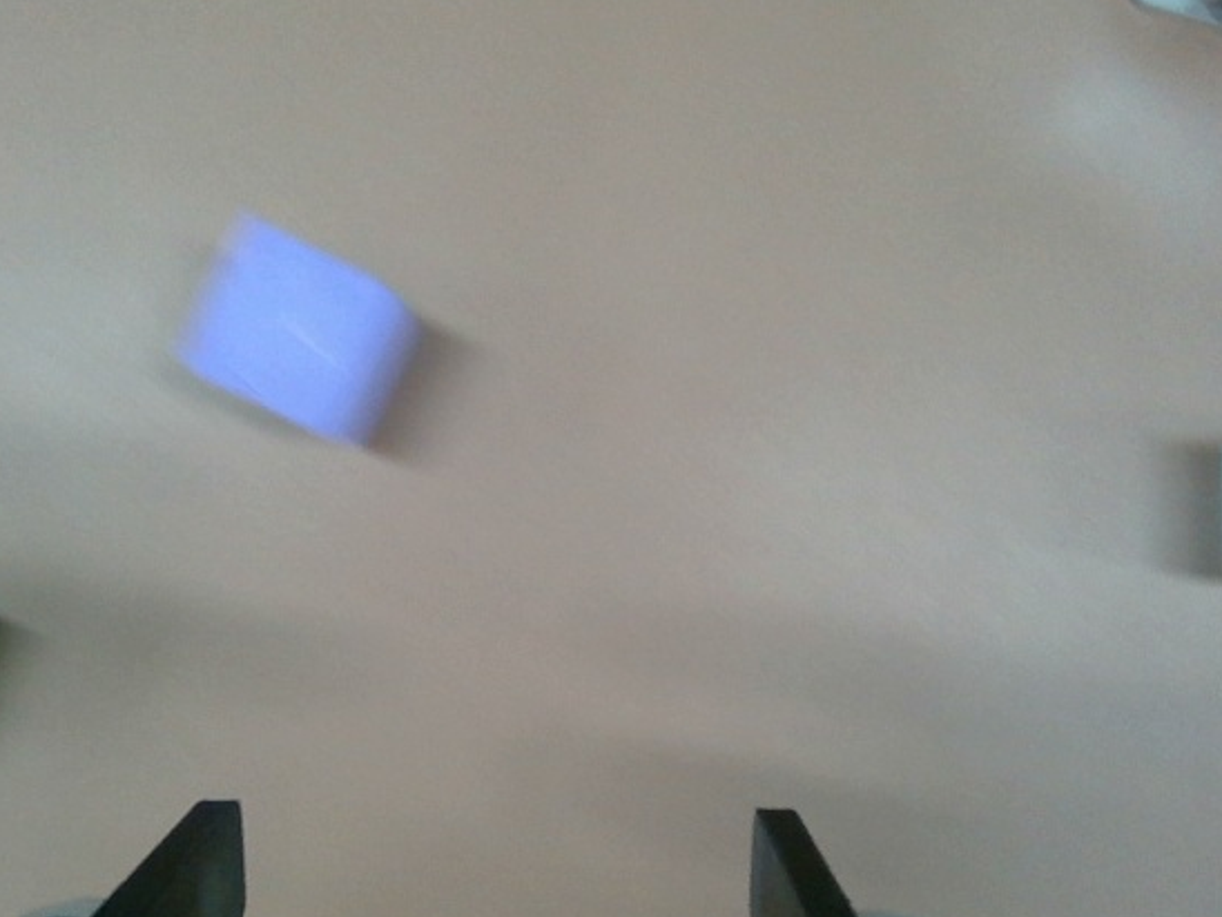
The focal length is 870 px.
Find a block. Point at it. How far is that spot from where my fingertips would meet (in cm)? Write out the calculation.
Where the fingertips would meet: at (499, 851), depth ≈ 16.4 cm
Block: at (302, 335), depth ≈ 30.7 cm
Ahead = object depth - fingertip depth = 30.7 - 16.4 = 14.3 cm
Right of the fingertips ≈ -7.9 cm
Down from the fingertips ≈ -13.0 cm
Distance = sqrt(ahead^2 + right^2 + down^2) = sqrt(14.3^2 + (-7.9)^2 + (-13.0)^2) = 20.9 cm
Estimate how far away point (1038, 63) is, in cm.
37.9
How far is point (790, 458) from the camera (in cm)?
38.1
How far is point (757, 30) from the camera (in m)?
0.37
